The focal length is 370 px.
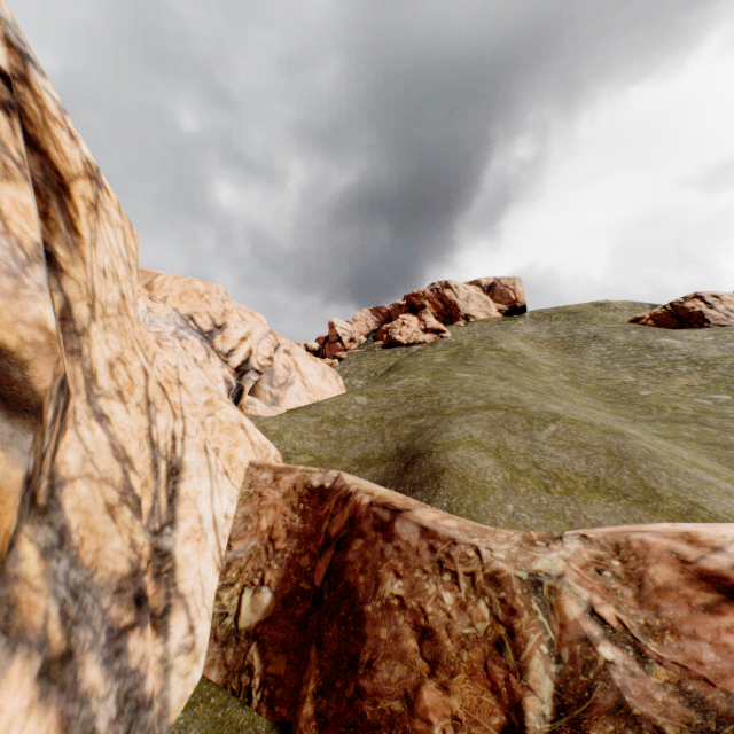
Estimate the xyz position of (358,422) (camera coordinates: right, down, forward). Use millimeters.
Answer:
(-392, 2534, 16719)

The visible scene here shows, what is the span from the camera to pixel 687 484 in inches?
342

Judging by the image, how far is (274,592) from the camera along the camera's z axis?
7.12 m

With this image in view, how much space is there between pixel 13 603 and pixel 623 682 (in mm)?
5655

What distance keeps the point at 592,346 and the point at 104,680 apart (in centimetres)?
4567

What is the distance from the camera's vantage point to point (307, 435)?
15.8 metres

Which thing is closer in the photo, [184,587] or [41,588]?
[41,588]

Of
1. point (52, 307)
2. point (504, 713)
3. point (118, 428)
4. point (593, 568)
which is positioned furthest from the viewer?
point (118, 428)

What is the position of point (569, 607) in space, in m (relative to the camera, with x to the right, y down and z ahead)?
(2.54, 3.02, 4.61)

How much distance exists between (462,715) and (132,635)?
12.7 ft

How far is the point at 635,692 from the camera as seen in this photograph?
3689 mm

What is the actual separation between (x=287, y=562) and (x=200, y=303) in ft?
44.0

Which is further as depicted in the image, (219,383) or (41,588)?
(219,383)

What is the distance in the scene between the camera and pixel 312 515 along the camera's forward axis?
8.68 meters

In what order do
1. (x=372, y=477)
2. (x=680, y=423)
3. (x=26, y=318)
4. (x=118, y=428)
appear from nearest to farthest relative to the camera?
(x=26, y=318), (x=118, y=428), (x=372, y=477), (x=680, y=423)

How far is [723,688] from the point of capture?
3.50 meters

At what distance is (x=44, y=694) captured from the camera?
2879 mm

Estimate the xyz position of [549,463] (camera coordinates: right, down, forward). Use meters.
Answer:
(4.89, 2.59, 9.80)

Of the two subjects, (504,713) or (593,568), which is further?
(593,568)

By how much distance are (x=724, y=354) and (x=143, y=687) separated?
1566 inches

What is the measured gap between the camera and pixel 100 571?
409 centimetres

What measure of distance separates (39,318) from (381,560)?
5320 millimetres

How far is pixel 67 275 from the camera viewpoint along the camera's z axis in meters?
5.00
